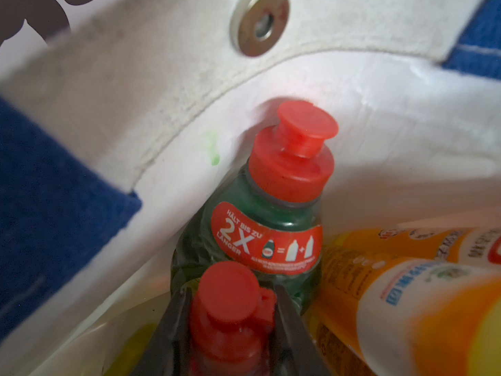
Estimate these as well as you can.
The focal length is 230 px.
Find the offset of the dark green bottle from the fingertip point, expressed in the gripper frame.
The gripper-frame move from the fingertips to the dark green bottle is 0 in to the right, 1 in up and 0 in forward.

